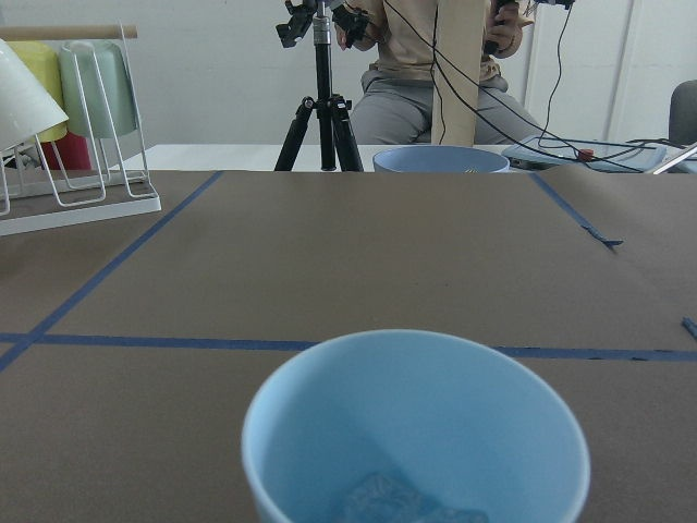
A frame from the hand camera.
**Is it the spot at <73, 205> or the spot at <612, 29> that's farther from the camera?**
The spot at <612, 29>.

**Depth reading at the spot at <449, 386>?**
14.4 centimetres.

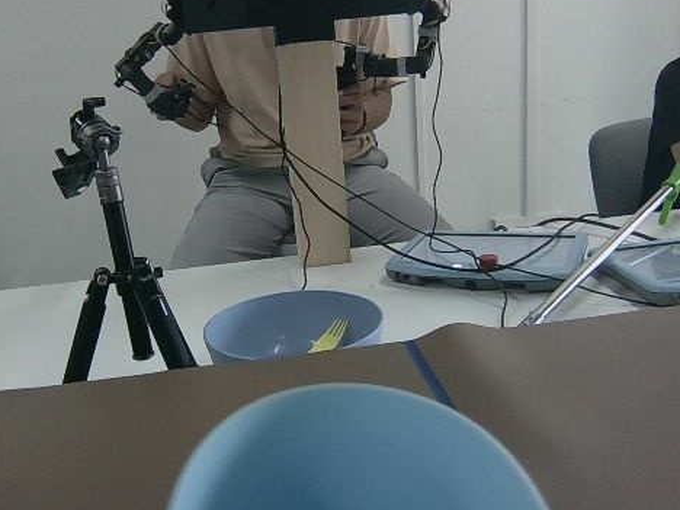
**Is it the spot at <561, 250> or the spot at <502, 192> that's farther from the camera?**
The spot at <502, 192>.

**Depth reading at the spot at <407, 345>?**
63.7 centimetres.

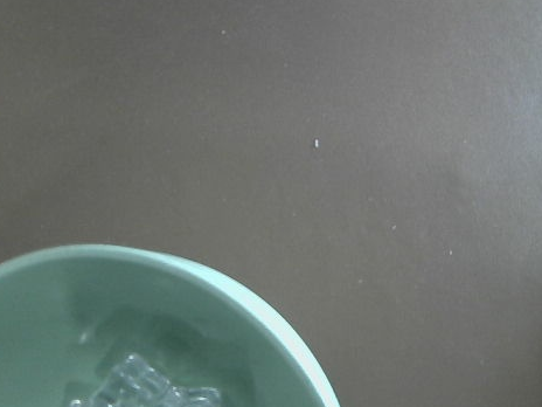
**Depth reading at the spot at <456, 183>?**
22.0 centimetres.

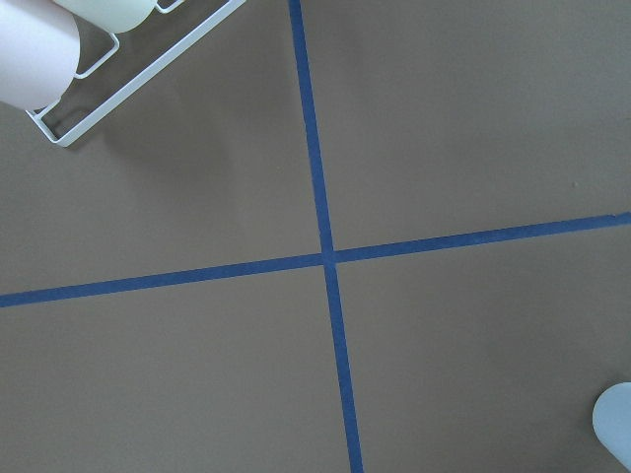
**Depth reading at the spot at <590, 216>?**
37.1 centimetres.

